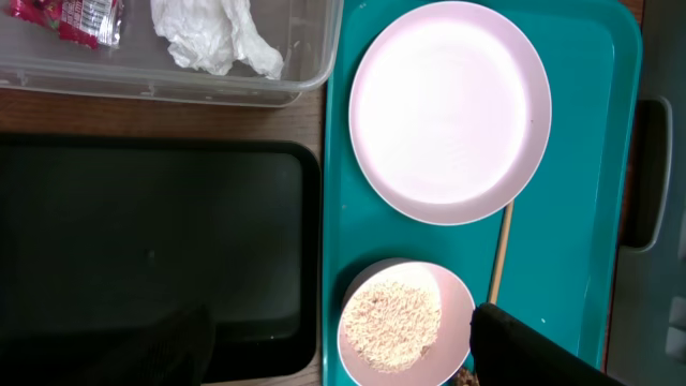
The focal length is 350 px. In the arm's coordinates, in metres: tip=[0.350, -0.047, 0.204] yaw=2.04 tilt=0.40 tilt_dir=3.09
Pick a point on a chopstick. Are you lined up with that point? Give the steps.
Chopstick: pixel (496, 278)
Going straight down, the gripper lands at: (293, 206)
Error right in the picture ≈ 0.200 m
Error up in the picture ≈ -0.077 m
Picture right, in the arm's axes = (cos(yaw), sin(yaw)) = (cos(2.04), sin(2.04)) = (-0.452, 0.892)
Picture up, in the arm's axes = (-sin(yaw), cos(yaw)) = (-0.892, -0.452)
Move = error right × picture right + error up × picture up = 0.200 × (-0.452, 0.892) + (-0.077) × (-0.892, -0.452) = (-0.022, 0.213) m
New position = tip + move = (0.350, -0.047) + (-0.022, 0.213) = (0.328, 0.166) m
Length of the move = √((-0.022)² + 0.213²) = 0.214 m
Lined up (within 0.02 m)? 0.214 ≥ 0.02, so no
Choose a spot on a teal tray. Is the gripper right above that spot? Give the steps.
Teal tray: pixel (582, 32)
Going straight down, the gripper lands at: (293, 206)
Error right in the picture ≈ 0.275 m
Error up in the picture ≈ 0.162 m
Picture right, in the arm's axes = (cos(yaw), sin(yaw)) = (cos(2.04), sin(2.04)) = (-0.452, 0.892)
Picture up, in the arm's axes = (-sin(yaw), cos(yaw)) = (-0.892, -0.452)
Move = error right × picture right + error up × picture up = 0.275 × (-0.452, 0.892) + 0.162 × (-0.892, -0.452) = (-0.269, 0.172) m
New position = tip + move = (0.350, -0.047) + (-0.269, 0.172) = (0.081, 0.125) m
Length of the move = √((-0.269)² + 0.172²) = 0.319 m
Lined up (within 0.02 m)? 0.319 ≥ 0.02, so no
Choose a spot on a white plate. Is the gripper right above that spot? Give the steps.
White plate: pixel (451, 108)
Going straight down, the gripper lands at: (293, 206)
Error right in the picture ≈ 0.141 m
Error up in the picture ≈ 0.086 m
Picture right, in the arm's axes = (cos(yaw), sin(yaw)) = (cos(2.04), sin(2.04)) = (-0.452, 0.892)
Picture up, in the arm's axes = (-sin(yaw), cos(yaw)) = (-0.892, -0.452)
Move = error right × picture right + error up × picture up = 0.141 × (-0.452, 0.892) + 0.086 × (-0.892, -0.452) = (-0.140, 0.087) m
New position = tip + move = (0.350, -0.047) + (-0.140, 0.087) = (0.210, 0.040) m
Length of the move = √((-0.140)² + 0.087²) = 0.165 m
Lined up (within 0.02 m)? 0.165 ≥ 0.02, so no
